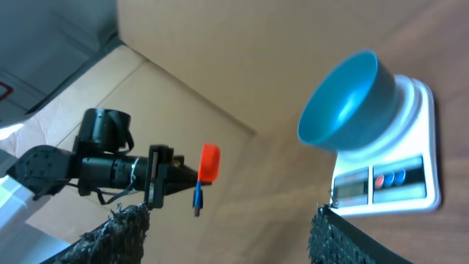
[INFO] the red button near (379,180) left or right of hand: Right.
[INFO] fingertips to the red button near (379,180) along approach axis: 182 mm.
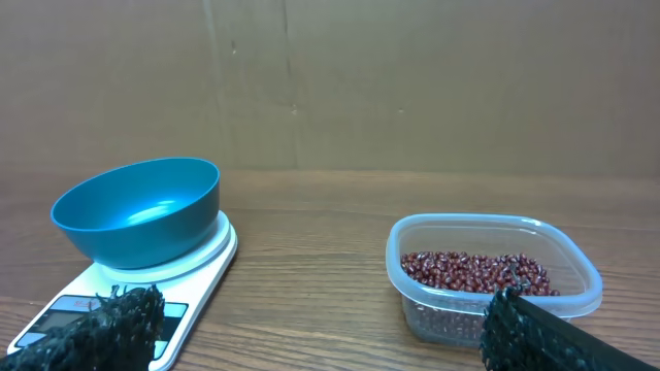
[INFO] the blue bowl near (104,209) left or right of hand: Left.
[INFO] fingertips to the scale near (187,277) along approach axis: 201 mm.
